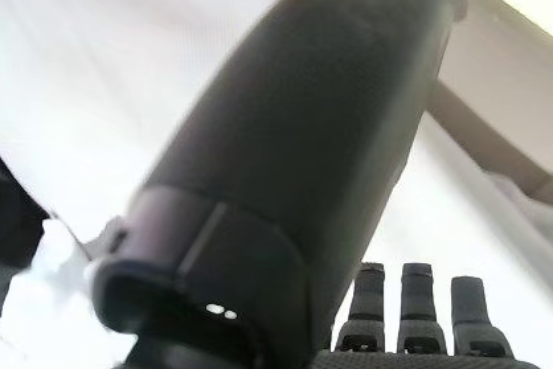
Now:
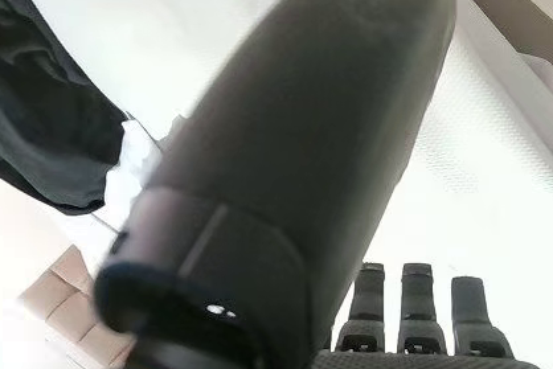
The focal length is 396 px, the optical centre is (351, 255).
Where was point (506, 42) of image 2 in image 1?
[470, 160]
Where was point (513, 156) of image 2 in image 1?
[496, 267]
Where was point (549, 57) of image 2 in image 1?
[511, 175]
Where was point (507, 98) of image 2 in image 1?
[482, 209]
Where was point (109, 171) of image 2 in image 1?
[15, 276]
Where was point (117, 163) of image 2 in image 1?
[28, 267]
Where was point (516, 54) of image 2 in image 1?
[482, 172]
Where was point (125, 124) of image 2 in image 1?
[45, 224]
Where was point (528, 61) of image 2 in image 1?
[493, 179]
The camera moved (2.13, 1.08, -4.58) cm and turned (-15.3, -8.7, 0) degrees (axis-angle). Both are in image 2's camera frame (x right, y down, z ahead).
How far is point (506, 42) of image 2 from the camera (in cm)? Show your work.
In image 1: (470, 160)
Lens distortion: small
Without the rotation = (470, 160) rotated by (15.3, 8.7, 0) degrees = (558, 26)
Parallax in x = 558 - 506 = 52 px
Pixels from centre = 558 - 351 = 207 px
Depth = (focal length * move right - pixels from centre * move ahead) / parallax = (396 * 2.13 - 207 * (-4.58)) / 52 = (843.48 - (-948.06)) / 52 = 1791.54 / 52 = 34.5 cm
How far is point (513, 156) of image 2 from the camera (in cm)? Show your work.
In image 1: (496, 267)
Lens distortion: small
Without the rotation = (496, 267) rotated by (15.3, 8.7, 0) degrees = (575, 156)
Parallax in x = 575 - 513 = 62 px
Pixels from centre = 575 - 351 = 224 px
Depth = (focal length * move right - pixels from centre * move ahead) / parallax = (396 * 2.13 - 224 * (-4.58)) / 62 = (843.48 - (-1025.92)) / 62 = 1869.4 / 62 = 30.2 cm
